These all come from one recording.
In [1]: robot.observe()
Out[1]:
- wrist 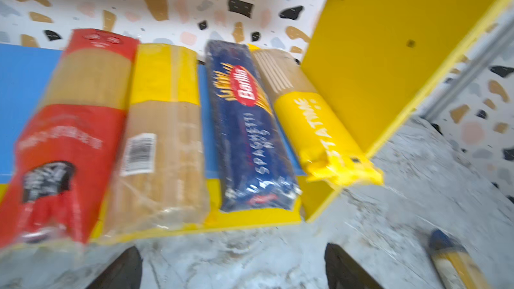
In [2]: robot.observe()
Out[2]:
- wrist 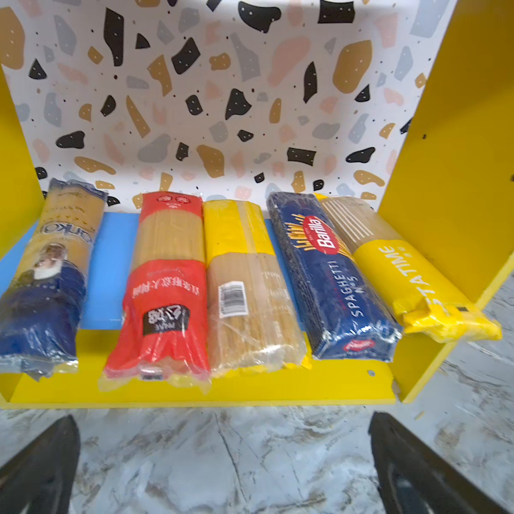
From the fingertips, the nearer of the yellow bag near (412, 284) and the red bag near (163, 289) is the red bag.
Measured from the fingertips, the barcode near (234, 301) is 6.2 inches away.
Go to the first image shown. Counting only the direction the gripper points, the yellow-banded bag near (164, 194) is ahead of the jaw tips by 2.5 inches.
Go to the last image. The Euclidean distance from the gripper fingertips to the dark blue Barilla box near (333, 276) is 8.0 inches.
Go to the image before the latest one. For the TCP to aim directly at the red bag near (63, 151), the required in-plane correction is 4.7 inches left and 0.4 inches up.
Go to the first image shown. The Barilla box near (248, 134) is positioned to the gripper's right.
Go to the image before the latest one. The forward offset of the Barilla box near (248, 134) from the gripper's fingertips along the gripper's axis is 4.7 inches.
